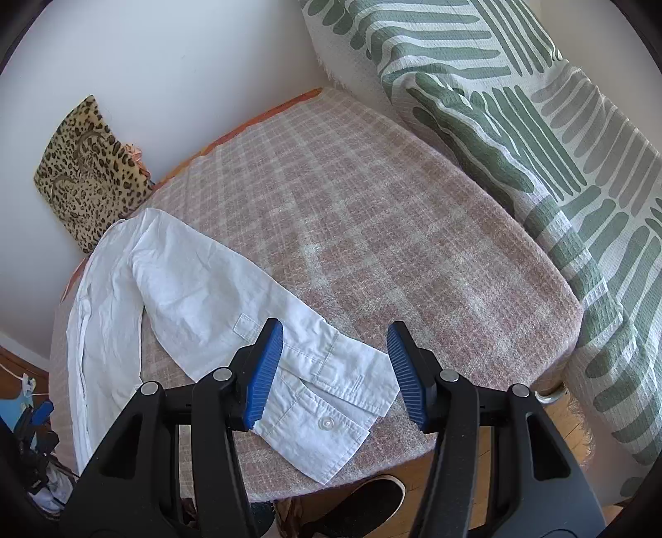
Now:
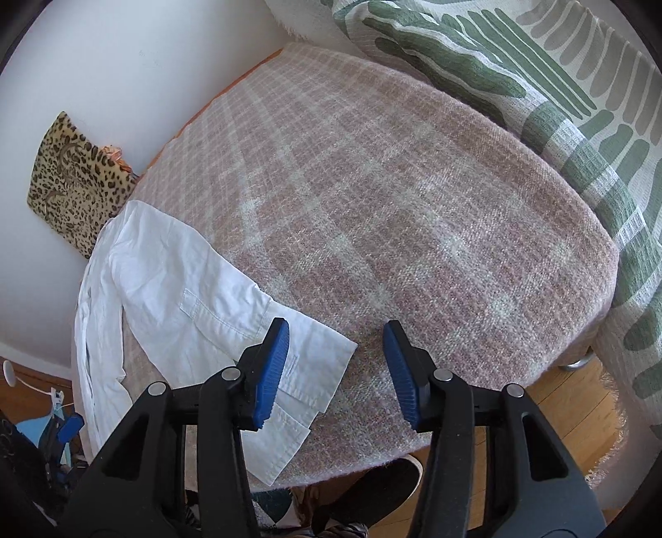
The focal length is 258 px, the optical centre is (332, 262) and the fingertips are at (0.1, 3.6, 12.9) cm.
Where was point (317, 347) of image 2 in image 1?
[380, 369]
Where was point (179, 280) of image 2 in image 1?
[230, 304]
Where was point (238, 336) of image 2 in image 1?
[308, 360]
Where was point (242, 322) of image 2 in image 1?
[311, 348]
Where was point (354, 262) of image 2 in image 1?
[408, 310]
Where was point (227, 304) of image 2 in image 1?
[296, 333]
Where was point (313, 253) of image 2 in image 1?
[374, 300]
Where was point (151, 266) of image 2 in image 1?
[186, 282]
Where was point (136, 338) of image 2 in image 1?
[166, 350]
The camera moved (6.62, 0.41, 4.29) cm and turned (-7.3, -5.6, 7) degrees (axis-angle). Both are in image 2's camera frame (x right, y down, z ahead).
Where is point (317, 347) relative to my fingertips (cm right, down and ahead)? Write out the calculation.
Same point in image 1: (380, 369)
Lens distortion: small
Corrected for the turn = (380, 369) rotated by (7.3, 5.6, -7) degrees = (415, 326)
Parallax in x = 415 − 317 = 98 px
Pixels from centre = 415 − 332 = 83 px
Depth = (focal length × move right − pixels from centre × move ahead) / parallax = (258 × 6.62 − 83 × 4.29) / 98 = (1707.96 − 356.07) / 98 = 1351.89 / 98 = 13.8 cm
Right of the camera ≈ -0.8 cm
Down from the camera ≈ 4.8 cm
Offset = (right, down, depth) − fingertips = (-0.8, 4.8, 13.8) − (0.1, 3.6, 12.9) = (-0.9, 1.2, 0.9) cm
Between the fingers? maybe
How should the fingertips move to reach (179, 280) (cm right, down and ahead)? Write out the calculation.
Same point in image 1: (230, 304)
Lens distortion: too large to triangulate
Depth by eye ≈ 18.7 cm
Right of the camera ≈ -12.8 cm
Down from the camera ≈ 1.6 cm
Offset = (right, down, depth) − fingertips = (-12.8, 1.6, 18.7) − (0.1, 3.6, 12.9) = (-12.9, -2.0, 5.8) cm
Between the fingers? no
